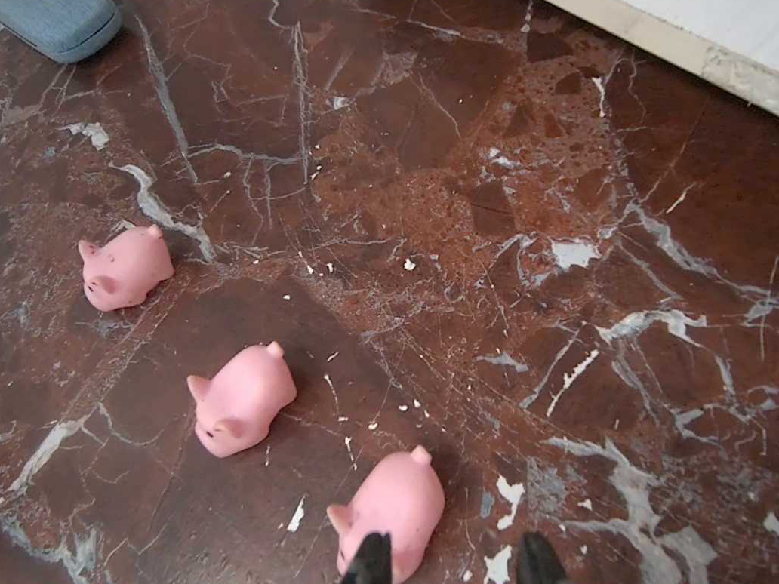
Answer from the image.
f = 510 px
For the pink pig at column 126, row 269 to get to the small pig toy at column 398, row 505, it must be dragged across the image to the right.
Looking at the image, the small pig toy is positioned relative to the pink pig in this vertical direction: down.
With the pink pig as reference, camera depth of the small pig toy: closer.
